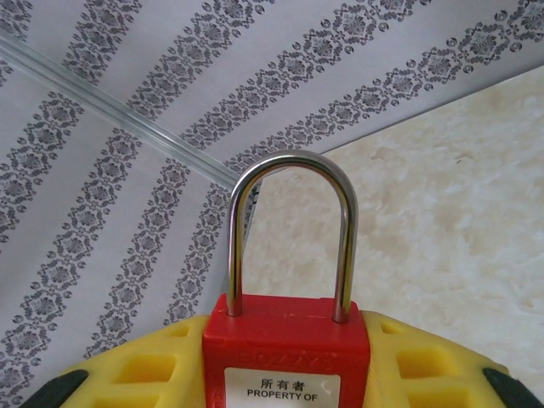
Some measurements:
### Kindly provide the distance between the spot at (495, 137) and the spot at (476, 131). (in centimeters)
~3.2 cm

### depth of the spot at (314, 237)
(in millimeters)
~650 mm

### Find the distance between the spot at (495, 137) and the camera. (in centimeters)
~45.9 cm

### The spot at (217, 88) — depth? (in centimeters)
~64.7 cm

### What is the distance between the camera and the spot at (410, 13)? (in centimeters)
~44.2 cm

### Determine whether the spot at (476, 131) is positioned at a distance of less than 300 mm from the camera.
no

